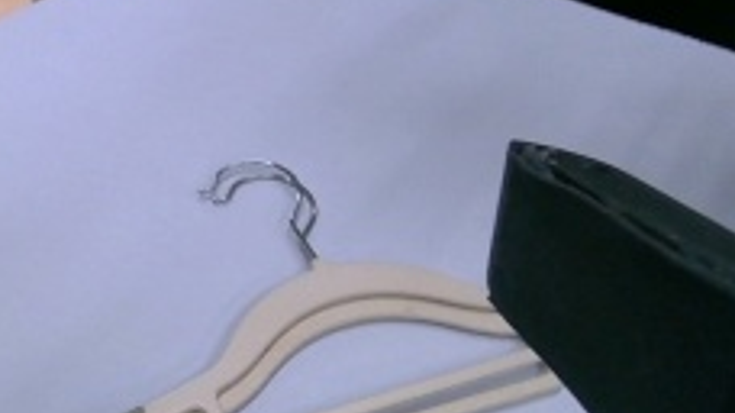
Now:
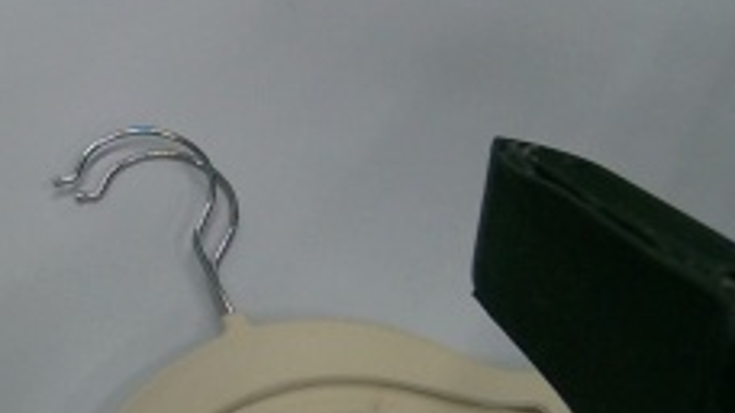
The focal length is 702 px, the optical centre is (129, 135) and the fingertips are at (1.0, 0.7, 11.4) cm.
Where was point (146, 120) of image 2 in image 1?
[253, 155]
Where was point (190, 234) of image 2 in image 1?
[287, 219]
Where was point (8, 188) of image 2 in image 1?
[169, 196]
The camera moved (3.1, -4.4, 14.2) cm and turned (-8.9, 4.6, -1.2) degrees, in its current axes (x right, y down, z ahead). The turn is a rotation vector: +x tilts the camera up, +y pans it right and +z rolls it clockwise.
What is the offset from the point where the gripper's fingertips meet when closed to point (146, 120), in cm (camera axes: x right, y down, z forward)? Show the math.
Match in image 1: (253, 155)
Lens distortion: small
Corrected for the turn = (253, 155) rotated by (8.9, -4.6, 1.2) degrees = (197, 48)
Shift in y = 48 - 120 = -72 px
Pixels from centre = 48 - 135 = -87 px
Depth = (focal length · move down - pixels from centre · move ahead) / shift = (702 · (-4.4) - (-87) · 14.2) / (-72) = (-3088.8 - (-1235.4)) / (-72) = -1853.4 / (-72) = 25.7 cm
Right of the camera = (x - centre x) · depth / focal length = (146 - 129) · 25.7 / 702 = 0.6 cm
Down from the camera = (y - centre y) · depth / focal length = (120 - 135) · 25.7 / 702 = -0.5 cm
From the fingertips = (right, down, depth) - fingertips = (0.6, -0.5, 25.7) - (1.0, 0.7, 11.4) = (-0.4, -1.2, 14.3) cm
Between the fingers? no
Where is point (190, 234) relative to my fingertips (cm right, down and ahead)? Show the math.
Match in image 1: (287, 219)
Lens distortion: small
Corrected for the turn = (287, 219) rotated by (8.9, -4.6, 1.2) degrees = (227, 112)
Shift in y = 112 - 234 = -122 px
Pixels from centre = 112 - 135 = -23 px
Depth = (focal length · move down - pixels from centre · move ahead) / shift = (702 · (-4.4) - (-23) · 14.2) / (-122) = (-3088.8 - (-326.6)) / (-122) = -2762.2 / (-122) = 22.6 cm
Right of the camera = (x - centre x) · depth / focal length = (190 - 129) · 22.6 / 702 = 2.0 cm
Down from the camera = (y - centre y) · depth / focal length = (234 - 135) · 22.6 / 702 = 3.2 cm
From the fingertips = (right, down, depth) - fingertips = (2.0, 3.2, 22.6) - (1.0, 0.7, 11.4) = (1.0, 2.5, 11.2) cm
Between the fingers? no
